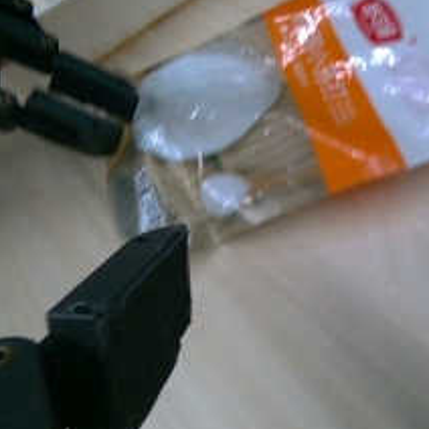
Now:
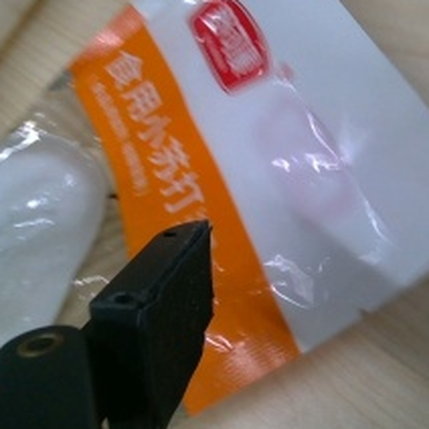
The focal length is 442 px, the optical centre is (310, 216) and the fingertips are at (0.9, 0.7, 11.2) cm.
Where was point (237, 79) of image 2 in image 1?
[379, 40]
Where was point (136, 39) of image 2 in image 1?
[312, 9]
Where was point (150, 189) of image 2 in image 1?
[311, 87]
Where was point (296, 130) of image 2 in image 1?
[415, 68]
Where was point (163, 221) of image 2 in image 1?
[318, 104]
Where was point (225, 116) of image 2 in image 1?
[368, 57]
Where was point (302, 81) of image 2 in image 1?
[422, 46]
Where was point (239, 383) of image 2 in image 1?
[369, 176]
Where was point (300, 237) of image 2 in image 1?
[412, 118]
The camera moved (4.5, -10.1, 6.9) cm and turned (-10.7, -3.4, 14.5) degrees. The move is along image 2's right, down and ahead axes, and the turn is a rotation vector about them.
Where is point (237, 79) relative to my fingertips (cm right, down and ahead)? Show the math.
Match in image 1: (379, 40)
Lens distortion: small
Without the rotation = (379, 40) rotated by (10.7, 3.4, -14.5) degrees = (352, -83)
Disparity in y = -83 - 79 = -162 px
Pixels from centre = -83 - 216 = -299 px
Depth = (focal length × move down - pixels from centre × move ahead) / disparity = (442 × (-10.1) - (-299) × 6.9) / (-162) = (-4464.2 - (-2063.1)) / (-162) = -2401.1 / (-162) = 14.8 cm
Right of the camera = (x - centre x) × depth / focal length = (237 - 310) × 14.8 / 442 = -2.4 cm
Down from the camera = (y - centre y) × depth / focal length = (79 - 216) × 14.8 / 442 = -4.6 cm
Offset = (right, down, depth) - fingertips = (-2.4, -4.6, 14.8) - (0.9, 0.7, 11.2) = (-3.3, -5.3, 3.6) cm
Would the fingertips close on that exact spot? no
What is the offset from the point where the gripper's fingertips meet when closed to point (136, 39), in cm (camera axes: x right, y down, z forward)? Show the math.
Match in image 1: (312, 9)
Lens distortion: small
Without the rotation = (312, 9) rotated by (10.7, 3.4, -14.5) degrees = (271, -98)
Disparity in y = -98 - 39 = -137 px
Pixels from centre = -98 - 216 = -314 px
Depth = (focal length × move down - pixels from centre × move ahead) / disparity = (442 × (-10.1) - (-314) × 6.9) / (-137) = (-4464.2 - (-2166.6)) / (-137) = -2297.6 / (-137) = 16.8 cm
Right of the camera = (x - centre x) × depth / focal length = (136 - 310) × 16.8 / 442 = -6.6 cm
Down from the camera = (y - centre y) × depth / focal length = (39 - 216) × 16.8 / 442 = -6.7 cm
Offset = (right, down, depth) - fingertips = (-6.6, -6.7, 16.8) - (0.9, 0.7, 11.2) = (-7.5, -7.4, 5.6) cm
Would the fingertips close on that exact spot? no
